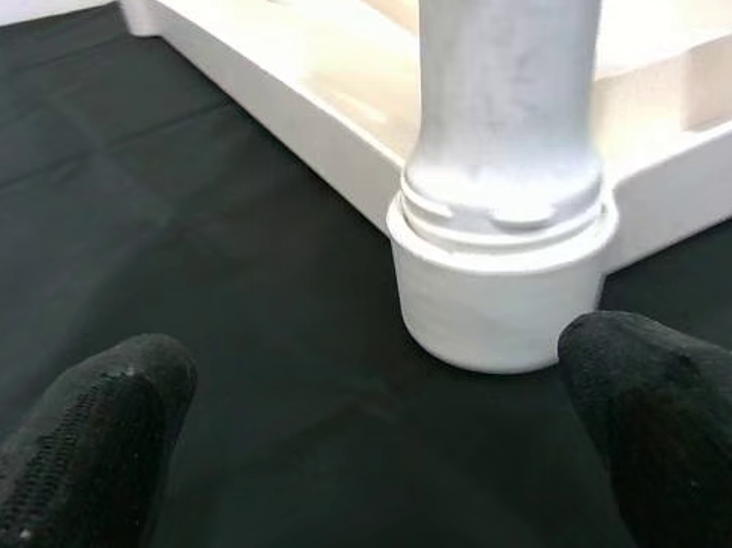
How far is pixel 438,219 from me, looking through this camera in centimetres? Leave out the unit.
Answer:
15.1
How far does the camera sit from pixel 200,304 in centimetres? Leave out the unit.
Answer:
21.3
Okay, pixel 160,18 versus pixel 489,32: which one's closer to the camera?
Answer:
pixel 489,32
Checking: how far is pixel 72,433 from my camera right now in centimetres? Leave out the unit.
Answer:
6.7
